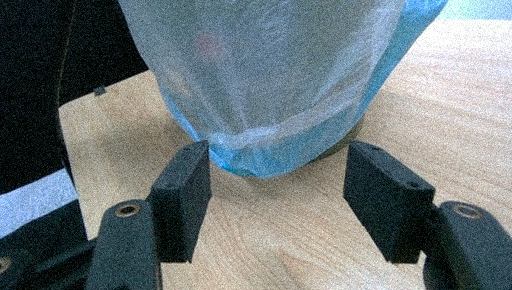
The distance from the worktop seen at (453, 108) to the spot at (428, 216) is 9 inches.
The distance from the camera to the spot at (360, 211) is 4 inches.
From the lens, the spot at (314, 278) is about 6 inches away.
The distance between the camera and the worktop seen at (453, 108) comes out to 10 inches.
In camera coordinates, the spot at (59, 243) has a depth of 11 inches.
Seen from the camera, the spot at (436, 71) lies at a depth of 12 inches.
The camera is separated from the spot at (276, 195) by 8 inches.
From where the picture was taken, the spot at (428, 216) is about 3 inches away.
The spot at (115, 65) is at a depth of 43 inches.
